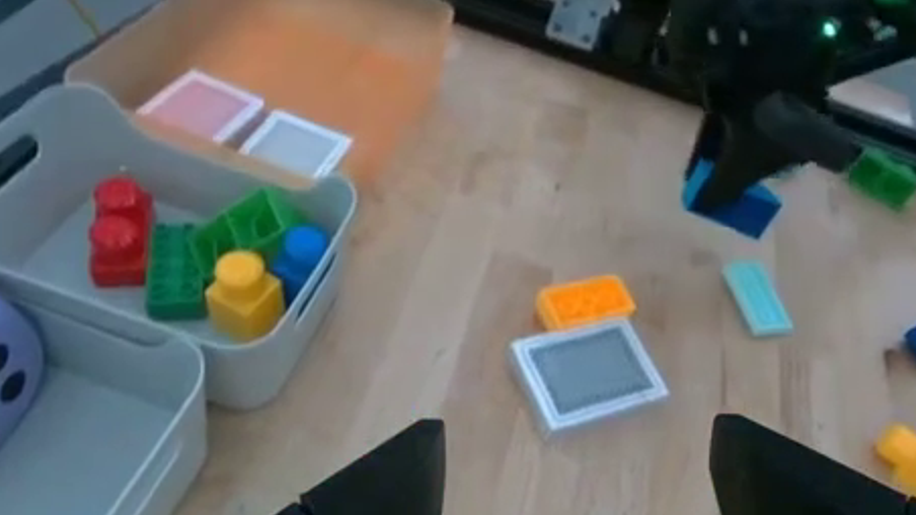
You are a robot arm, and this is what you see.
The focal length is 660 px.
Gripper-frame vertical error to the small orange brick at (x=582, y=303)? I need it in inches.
Move 4 inches down.

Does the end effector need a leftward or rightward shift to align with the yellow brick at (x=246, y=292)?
The yellow brick at (x=246, y=292)? left.

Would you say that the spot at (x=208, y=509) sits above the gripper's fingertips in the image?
No.

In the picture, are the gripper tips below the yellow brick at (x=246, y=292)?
Yes.

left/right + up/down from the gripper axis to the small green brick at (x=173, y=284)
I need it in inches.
Shift 9 inches to the left and 2 inches down.

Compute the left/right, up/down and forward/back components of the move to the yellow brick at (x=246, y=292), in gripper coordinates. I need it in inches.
In the end effector's own frame, reaching the yellow brick at (x=246, y=292) takes a move of 6 inches to the left, 2 inches down and 10 inches forward.

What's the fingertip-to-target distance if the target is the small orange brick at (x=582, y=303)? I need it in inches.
14 inches.

